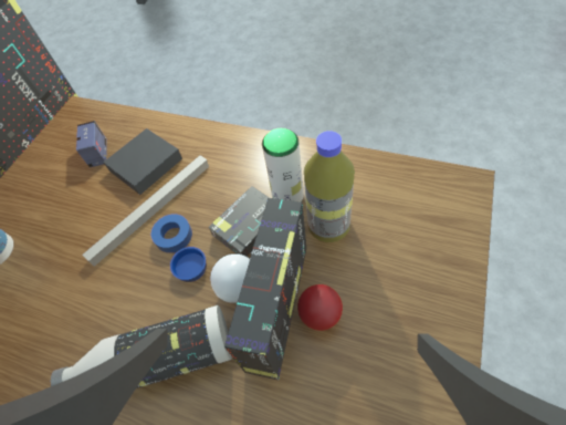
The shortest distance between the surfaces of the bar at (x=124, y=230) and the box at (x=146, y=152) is 3.4 centimeters.
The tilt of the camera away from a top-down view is 34 deg.
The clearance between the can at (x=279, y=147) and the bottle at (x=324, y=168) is 2.7 centimeters.
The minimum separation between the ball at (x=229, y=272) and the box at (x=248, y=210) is 1.2 centimeters.
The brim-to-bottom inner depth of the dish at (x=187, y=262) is 1.3 centimeters.
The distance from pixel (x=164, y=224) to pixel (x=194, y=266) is 8.8 centimeters.
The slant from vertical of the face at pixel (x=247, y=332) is 90 deg.
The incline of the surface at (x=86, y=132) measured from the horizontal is 0 deg.
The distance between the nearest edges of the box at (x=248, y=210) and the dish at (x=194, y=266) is 3.2 centimeters.
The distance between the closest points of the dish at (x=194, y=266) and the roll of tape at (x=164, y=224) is 1.0 centimeters.
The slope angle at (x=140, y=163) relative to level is 0 deg.
